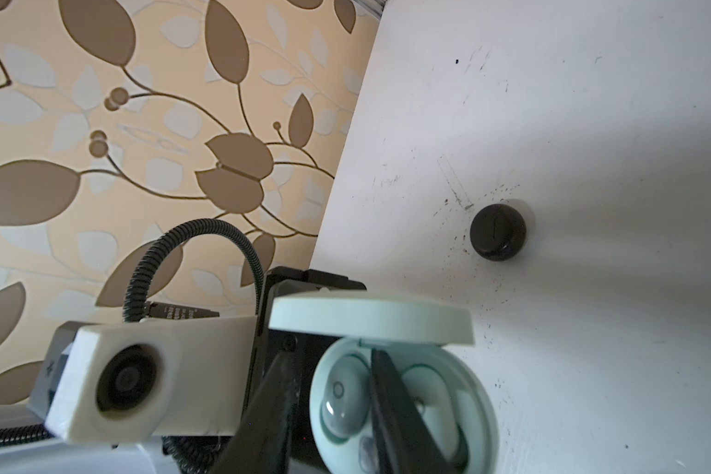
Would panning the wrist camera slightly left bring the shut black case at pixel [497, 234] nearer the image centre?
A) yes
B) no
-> B)
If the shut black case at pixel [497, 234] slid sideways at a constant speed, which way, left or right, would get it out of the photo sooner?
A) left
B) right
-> B)
